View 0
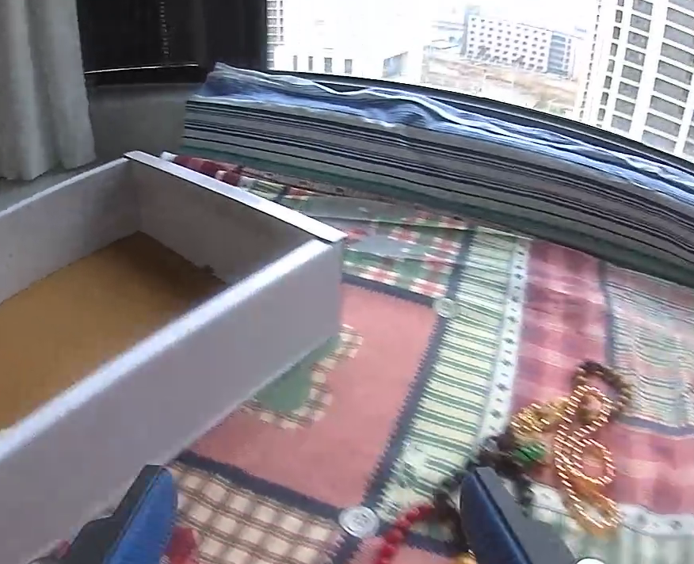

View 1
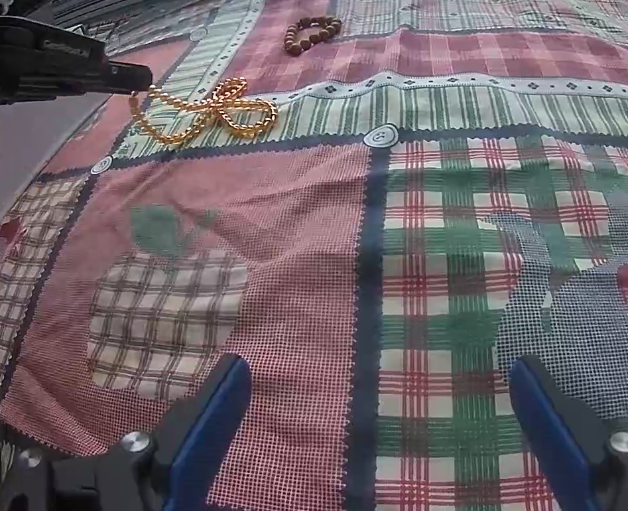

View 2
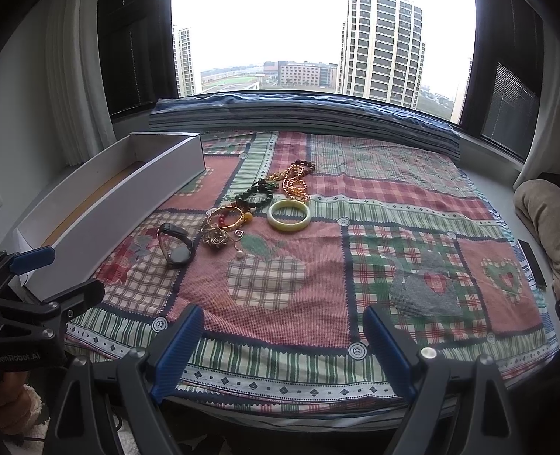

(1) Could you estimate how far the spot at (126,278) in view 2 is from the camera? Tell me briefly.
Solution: 29.8 centimeters.
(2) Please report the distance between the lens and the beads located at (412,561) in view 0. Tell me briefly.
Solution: Roughly 26.3 centimeters from the viewpoint.
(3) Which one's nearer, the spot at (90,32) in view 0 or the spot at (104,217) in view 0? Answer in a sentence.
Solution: The spot at (104,217) in view 0 is the nearer one.
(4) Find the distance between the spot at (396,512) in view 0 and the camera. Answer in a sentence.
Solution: I'd estimate 29.2 centimeters.
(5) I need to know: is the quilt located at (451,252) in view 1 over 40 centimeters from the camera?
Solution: no
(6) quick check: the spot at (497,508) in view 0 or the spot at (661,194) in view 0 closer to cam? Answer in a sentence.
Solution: That's the spot at (497,508) in view 0.
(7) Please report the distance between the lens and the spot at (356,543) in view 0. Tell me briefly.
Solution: Roughly 27.1 centimeters from the viewpoint.
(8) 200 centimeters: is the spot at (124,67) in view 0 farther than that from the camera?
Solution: no
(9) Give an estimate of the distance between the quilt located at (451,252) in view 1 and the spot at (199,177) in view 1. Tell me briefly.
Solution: Roughly 18.4 centimeters in a straight line.
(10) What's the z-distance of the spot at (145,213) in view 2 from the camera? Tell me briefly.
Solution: Maybe 40.7 centimeters.
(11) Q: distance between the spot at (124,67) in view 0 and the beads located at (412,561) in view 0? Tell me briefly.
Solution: Around 101.0 centimeters, point to point.
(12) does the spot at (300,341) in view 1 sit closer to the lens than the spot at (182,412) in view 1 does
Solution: no
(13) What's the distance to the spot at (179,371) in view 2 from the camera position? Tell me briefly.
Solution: Somewhere near 7.4 centimeters.
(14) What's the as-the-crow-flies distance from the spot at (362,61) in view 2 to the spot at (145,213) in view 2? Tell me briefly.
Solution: Roughly 87.9 centimeters in a straight line.
